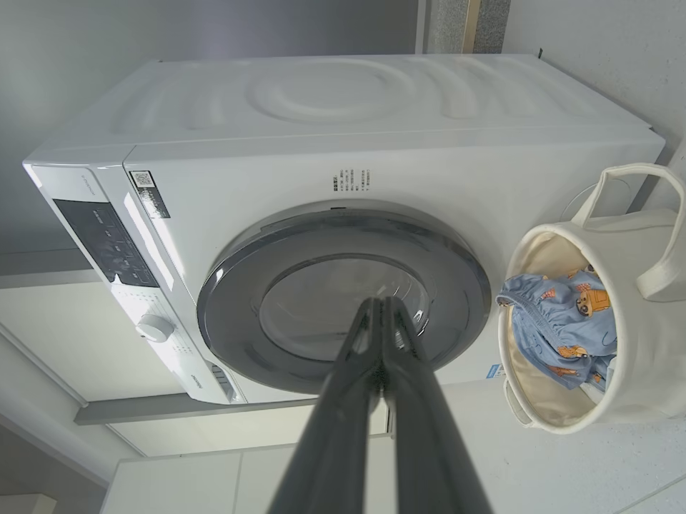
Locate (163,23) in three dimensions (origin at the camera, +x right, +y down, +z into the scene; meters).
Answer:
(-0.566, -0.736, 1.144)

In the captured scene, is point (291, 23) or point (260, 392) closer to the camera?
point (260, 392)

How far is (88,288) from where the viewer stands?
1.70 metres

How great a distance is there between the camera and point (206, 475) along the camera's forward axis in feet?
7.28

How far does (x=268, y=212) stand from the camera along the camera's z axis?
1.571 feet

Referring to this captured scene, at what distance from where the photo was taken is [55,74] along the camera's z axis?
1.23 meters

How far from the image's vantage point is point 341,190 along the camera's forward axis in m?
0.46

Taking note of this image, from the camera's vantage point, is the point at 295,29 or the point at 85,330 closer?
the point at 295,29

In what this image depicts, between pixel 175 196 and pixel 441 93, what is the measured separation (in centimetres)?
42.9

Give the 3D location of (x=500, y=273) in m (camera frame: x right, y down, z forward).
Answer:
(0.275, 0.030, 0.590)

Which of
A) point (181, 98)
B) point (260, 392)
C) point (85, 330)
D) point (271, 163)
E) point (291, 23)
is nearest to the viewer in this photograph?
point (271, 163)

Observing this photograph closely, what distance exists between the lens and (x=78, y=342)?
1.88 m

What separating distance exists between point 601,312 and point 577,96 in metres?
0.38

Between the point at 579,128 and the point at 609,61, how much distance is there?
0.743 ft

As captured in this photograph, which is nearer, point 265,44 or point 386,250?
point 386,250

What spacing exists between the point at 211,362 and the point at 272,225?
0.40 meters

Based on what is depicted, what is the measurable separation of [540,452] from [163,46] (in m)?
1.68

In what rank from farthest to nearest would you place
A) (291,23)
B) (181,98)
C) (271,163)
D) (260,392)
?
(291,23) > (260,392) > (181,98) > (271,163)

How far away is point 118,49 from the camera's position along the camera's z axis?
1187 mm

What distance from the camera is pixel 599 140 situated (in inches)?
17.02

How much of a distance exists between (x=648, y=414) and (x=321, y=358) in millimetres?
542

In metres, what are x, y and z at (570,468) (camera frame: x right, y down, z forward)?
(0.535, 0.503, 0.764)

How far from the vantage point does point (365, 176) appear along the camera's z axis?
17.68 inches
